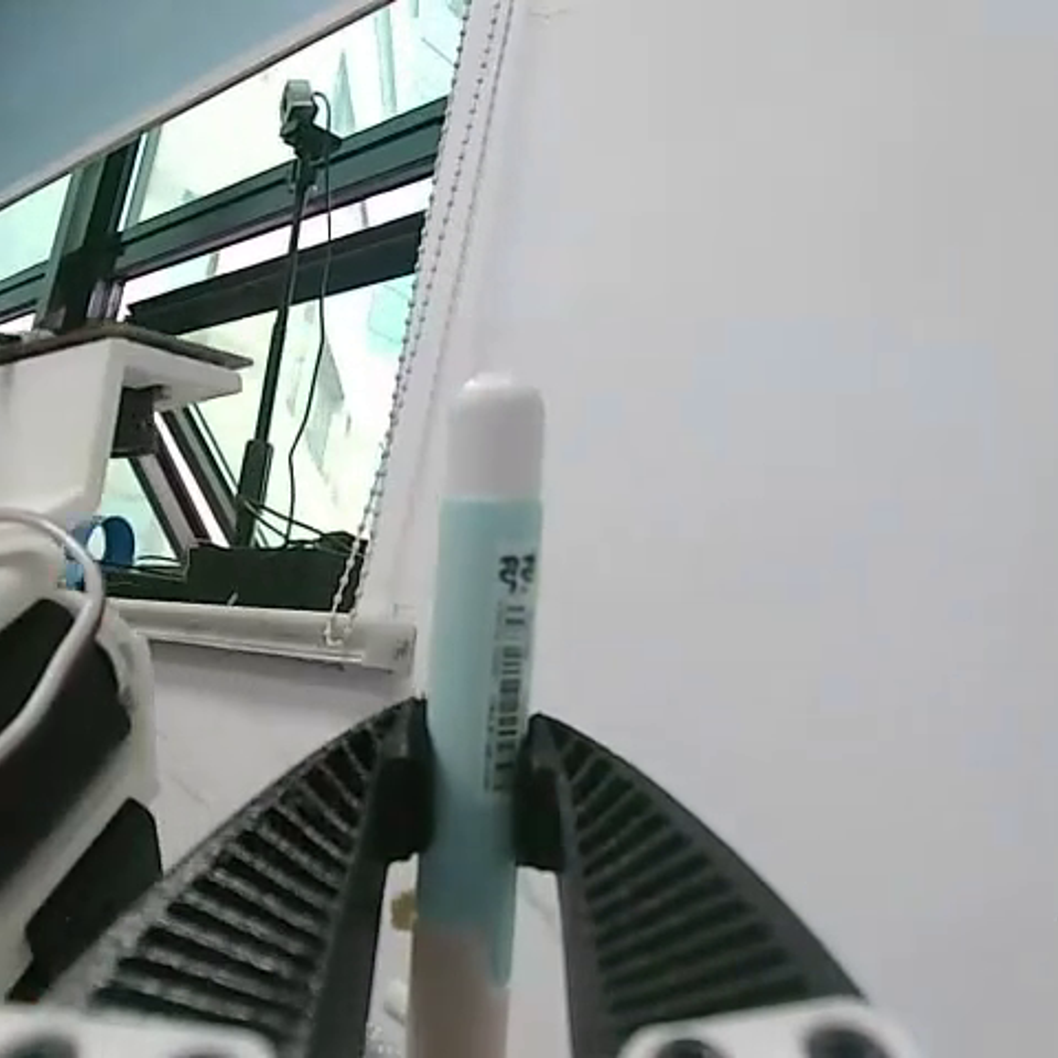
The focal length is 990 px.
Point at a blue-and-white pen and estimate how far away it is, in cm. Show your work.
Location: (488, 545)
Endpoints: (427, 714), (524, 721)
Size in pixels = √((524 - 427)² + (721 - 714)²) = 97 px
Actual size ≈ 1.2 cm
Distance from the camera = focal length × actual size / size in pixels = 990 × 1.2 / 97 = 12.2 cm
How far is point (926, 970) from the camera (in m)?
0.425
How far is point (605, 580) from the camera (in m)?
0.564
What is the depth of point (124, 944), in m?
0.081
